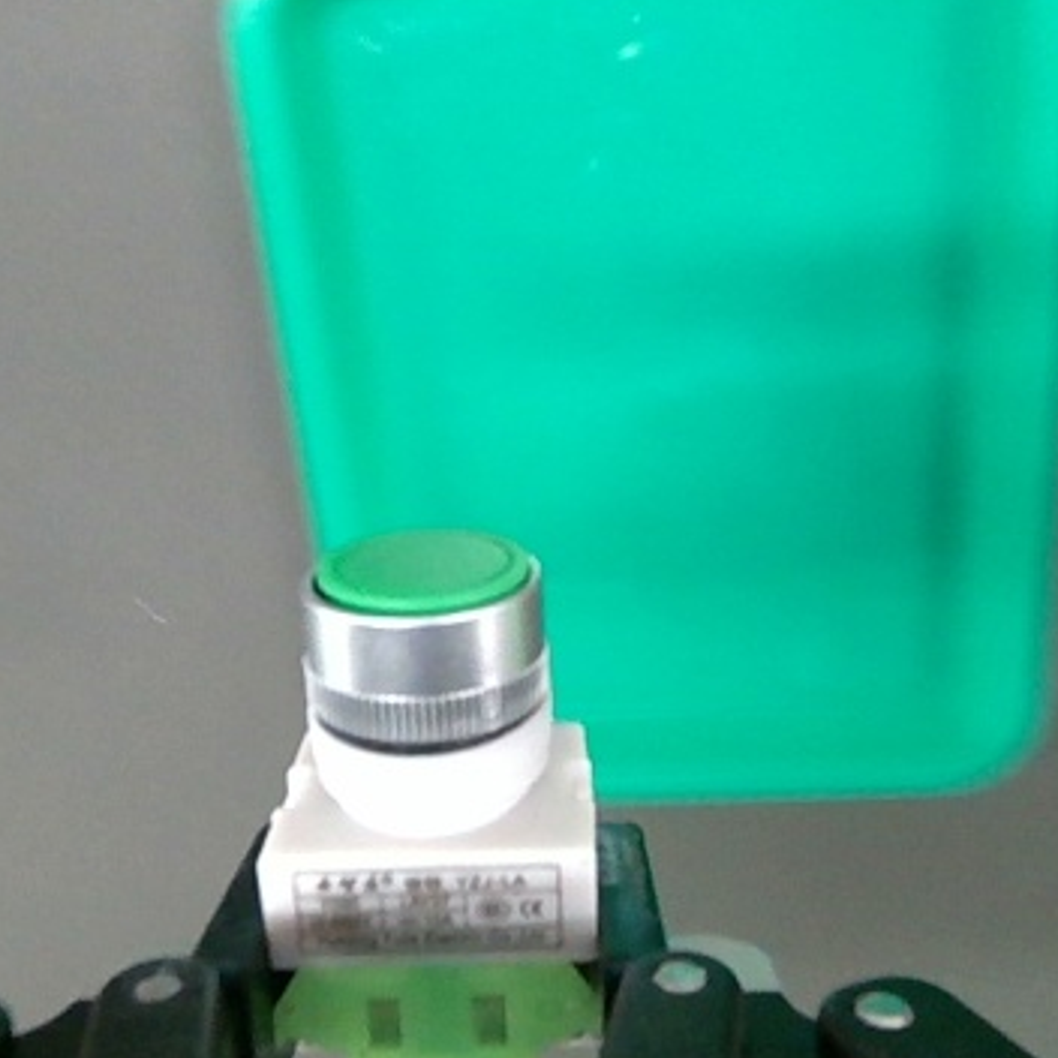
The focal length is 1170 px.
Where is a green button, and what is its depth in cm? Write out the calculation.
Location: (407, 575)
Opposite edges: (317, 572), (527, 572)
Size in the image = 527 - 317 = 210 px
True size ≈ 2.6 cm
Depth = focal length × true size / size in the image = 1170 × 2.6 / 210 = 14.5 cm
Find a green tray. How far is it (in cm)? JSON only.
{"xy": [668, 178], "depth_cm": 40.0}
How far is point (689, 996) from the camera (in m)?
0.114
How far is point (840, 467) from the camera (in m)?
0.434
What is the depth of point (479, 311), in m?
0.424
